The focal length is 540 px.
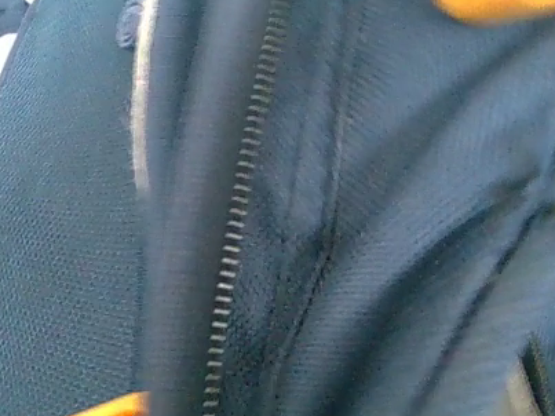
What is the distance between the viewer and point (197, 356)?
6.6 cm

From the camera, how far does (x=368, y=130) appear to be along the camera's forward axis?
91mm

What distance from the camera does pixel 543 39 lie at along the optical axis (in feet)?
0.294

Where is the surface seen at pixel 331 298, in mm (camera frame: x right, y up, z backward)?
(8, -13, -80)

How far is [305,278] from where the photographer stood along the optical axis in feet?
0.275

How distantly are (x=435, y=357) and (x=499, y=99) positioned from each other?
44 mm

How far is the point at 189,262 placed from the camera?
6.6cm

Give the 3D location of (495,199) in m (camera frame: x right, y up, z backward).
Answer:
(0.033, 0.001, -0.084)

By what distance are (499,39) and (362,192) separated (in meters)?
0.034

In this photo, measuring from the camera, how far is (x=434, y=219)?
0.268 ft

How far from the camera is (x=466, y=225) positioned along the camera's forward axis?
0.083 m

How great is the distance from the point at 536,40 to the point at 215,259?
0.208 ft

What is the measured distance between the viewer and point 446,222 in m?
0.082

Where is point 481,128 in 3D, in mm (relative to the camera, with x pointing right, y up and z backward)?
(32, 12, -87)

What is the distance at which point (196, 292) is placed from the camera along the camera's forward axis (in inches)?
2.61
